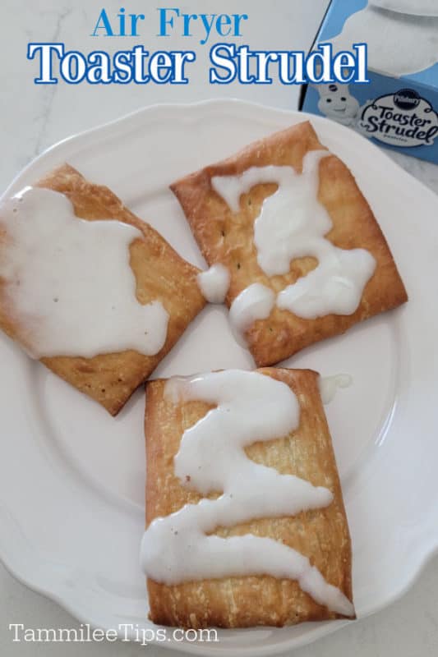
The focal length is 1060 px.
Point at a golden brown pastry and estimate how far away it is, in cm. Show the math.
Position in the image: (288, 530)
Edges: (259, 370), (261, 624)
Size in the image = sqrt((261 - 259)**2 + (624 - 370)**2) = 254 px
True size ~ 10.9 cm
Depth = focal length * true size / size in the image = 1060 * 10.9 / 254 = 45.5 cm
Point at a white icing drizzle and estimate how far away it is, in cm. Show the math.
Position in the image: (238, 489)
Edges: (228, 371), (240, 575)
Size in the image = sqrt((240 - 228)**2 + (575 - 371)**2) = 204 px
True size ~ 8.8 cm
Depth = focal length * true size / size in the image = 1060 * 8.8 / 204 = 45.7 cm
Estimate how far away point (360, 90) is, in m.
0.500
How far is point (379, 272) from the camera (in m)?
0.491
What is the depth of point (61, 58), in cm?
55.5
